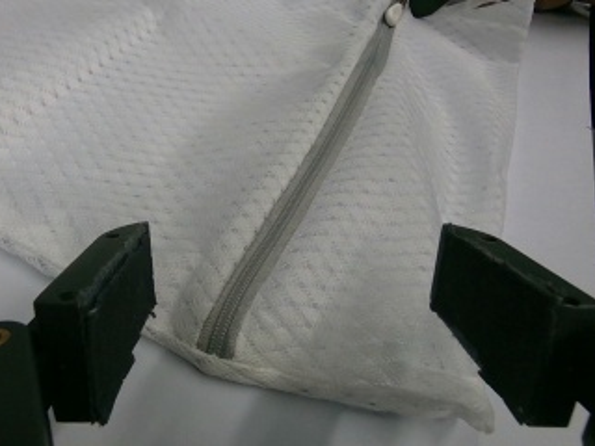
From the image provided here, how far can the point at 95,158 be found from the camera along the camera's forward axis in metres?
0.151

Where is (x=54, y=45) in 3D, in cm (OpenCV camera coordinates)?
(-11.6, -8.5, 18.1)

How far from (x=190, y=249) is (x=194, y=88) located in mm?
89

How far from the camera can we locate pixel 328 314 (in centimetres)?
13.8

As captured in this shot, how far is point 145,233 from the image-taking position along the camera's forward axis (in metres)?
0.087

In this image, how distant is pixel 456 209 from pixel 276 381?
11.4cm

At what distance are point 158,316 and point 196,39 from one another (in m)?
0.154

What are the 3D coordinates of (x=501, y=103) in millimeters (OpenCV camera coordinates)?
(118, -70, 248)

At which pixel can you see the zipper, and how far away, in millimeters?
(302, 186), 168 millimeters

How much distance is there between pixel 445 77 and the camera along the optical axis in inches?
9.87

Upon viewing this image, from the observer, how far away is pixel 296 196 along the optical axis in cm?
16.5

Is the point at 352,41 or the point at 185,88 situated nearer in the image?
the point at 185,88

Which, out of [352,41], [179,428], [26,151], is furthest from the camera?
[352,41]

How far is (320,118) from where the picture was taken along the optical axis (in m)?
0.191

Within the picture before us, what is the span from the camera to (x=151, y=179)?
5.99 inches

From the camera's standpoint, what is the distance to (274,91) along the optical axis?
19.9 centimetres

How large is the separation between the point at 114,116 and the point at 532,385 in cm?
16.8

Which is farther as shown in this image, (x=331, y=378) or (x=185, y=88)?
(x=185, y=88)
